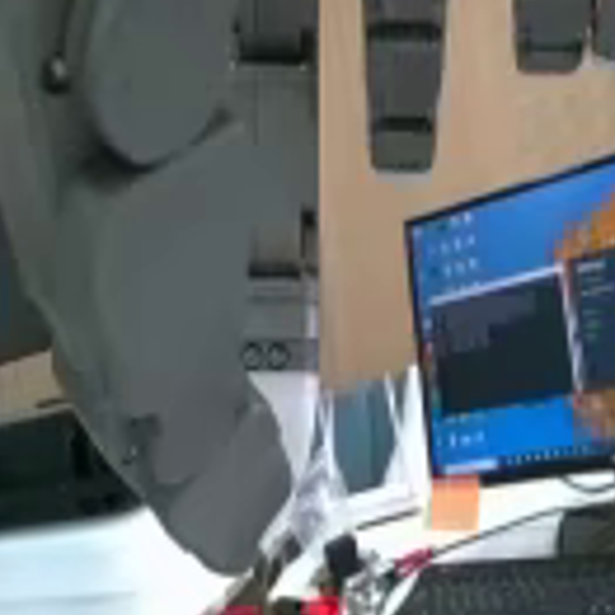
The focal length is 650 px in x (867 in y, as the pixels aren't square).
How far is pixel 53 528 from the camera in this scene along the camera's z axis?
1.06 metres

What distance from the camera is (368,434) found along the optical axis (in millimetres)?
2483

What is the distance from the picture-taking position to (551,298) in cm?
89.8

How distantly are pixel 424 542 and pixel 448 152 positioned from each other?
1808 mm

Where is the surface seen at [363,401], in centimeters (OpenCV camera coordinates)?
(22.4, 27.7, 252.2)

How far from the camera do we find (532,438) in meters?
0.90

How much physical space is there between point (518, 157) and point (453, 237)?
5.659 feet

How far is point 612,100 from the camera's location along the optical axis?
2404 mm

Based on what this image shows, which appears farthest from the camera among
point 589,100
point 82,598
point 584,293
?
point 589,100

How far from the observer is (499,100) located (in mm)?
2561

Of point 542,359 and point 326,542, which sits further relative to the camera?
point 326,542

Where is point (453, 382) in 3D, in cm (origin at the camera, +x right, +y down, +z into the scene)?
(22.1, 8.6, 96.1)

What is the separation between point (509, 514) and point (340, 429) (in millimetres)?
1494

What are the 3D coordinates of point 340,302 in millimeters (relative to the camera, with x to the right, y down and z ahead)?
(149, -16, 2835)

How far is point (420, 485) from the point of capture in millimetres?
1270

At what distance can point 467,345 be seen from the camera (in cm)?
95.5

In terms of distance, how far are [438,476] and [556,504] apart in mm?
229

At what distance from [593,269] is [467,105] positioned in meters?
1.85

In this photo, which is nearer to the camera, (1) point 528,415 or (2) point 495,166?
(1) point 528,415

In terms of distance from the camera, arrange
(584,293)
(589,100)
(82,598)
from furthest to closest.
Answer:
(589,100)
(82,598)
(584,293)

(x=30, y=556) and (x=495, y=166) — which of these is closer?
(x=30, y=556)

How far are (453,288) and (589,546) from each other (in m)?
0.34

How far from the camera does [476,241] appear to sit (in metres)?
0.96
